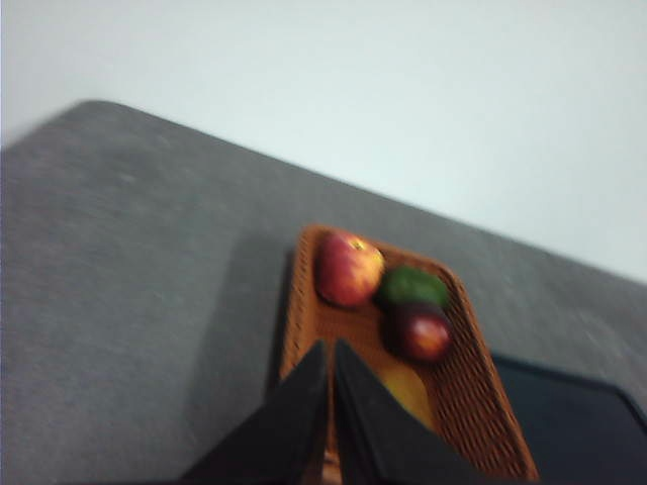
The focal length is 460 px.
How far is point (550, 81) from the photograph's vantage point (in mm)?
713

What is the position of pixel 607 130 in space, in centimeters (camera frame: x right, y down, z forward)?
(45.6, -18.6, 76.3)

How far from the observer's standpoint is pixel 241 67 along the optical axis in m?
0.682

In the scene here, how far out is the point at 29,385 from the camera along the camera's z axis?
1.024 feet

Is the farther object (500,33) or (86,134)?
(500,33)

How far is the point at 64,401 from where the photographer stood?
312mm

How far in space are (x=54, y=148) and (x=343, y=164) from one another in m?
0.417

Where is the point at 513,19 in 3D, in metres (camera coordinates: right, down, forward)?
(0.261, -0.321, 0.662)

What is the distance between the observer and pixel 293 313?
38.0 centimetres

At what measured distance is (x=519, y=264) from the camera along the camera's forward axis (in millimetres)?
789

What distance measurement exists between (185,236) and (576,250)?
749 mm

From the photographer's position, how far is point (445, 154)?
0.773 m

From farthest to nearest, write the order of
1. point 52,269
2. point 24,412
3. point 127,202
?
point 127,202 > point 52,269 > point 24,412

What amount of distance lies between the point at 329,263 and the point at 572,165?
0.559 metres

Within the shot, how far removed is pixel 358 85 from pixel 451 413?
49.3 cm

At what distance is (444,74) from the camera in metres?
0.699

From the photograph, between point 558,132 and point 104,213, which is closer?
point 104,213
